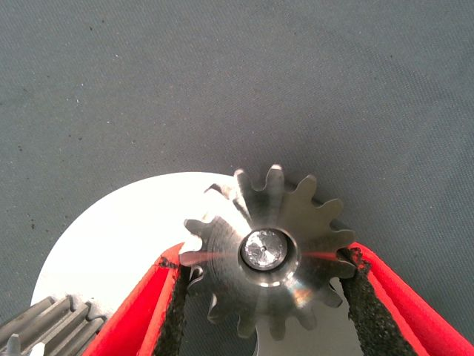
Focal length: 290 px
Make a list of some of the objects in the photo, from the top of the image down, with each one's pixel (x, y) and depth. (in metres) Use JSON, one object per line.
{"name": "white round plate", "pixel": [104, 253], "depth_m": 0.113}
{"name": "metal shaft", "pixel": [51, 328], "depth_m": 0.103}

